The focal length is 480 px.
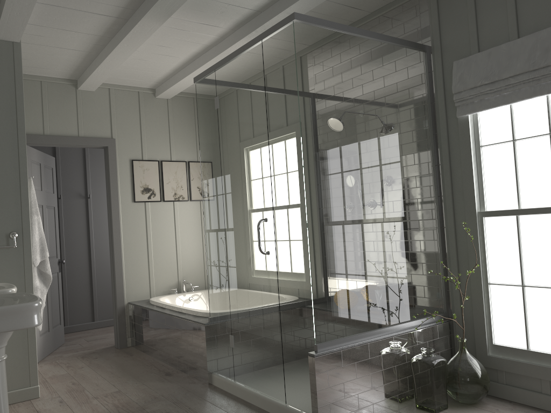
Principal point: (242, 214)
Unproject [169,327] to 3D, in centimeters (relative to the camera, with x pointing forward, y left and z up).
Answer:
(416, 64, -99)

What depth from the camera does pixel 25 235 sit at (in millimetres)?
3564

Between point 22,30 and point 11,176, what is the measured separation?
1.06 metres

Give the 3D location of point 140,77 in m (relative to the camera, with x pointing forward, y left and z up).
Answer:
(4.91, 1.05, 1.41)

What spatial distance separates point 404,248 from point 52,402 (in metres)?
2.70

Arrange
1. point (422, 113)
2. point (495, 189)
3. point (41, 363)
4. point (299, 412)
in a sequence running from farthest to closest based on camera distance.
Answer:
point (41, 363)
point (422, 113)
point (495, 189)
point (299, 412)

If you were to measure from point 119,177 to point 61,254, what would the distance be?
1.56 m

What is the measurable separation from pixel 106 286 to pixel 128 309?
1327 mm

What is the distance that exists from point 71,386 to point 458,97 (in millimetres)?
3545

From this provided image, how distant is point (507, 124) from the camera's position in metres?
2.94

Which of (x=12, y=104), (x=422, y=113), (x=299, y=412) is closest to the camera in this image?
(x=299, y=412)

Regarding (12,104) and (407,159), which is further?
(12,104)

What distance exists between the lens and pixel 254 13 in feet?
11.8

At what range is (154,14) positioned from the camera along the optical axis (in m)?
3.30

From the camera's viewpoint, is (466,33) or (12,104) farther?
(12,104)

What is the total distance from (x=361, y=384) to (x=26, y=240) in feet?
8.42

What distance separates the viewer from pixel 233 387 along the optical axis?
3.34m

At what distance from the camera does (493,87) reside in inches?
114

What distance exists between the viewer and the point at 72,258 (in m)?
5.99

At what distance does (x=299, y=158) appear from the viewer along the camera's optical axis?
2.68m

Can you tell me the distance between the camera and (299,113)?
2669 millimetres

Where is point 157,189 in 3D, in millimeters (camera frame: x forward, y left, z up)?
(5255, 931, 276)

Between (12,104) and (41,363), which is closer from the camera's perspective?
(12,104)
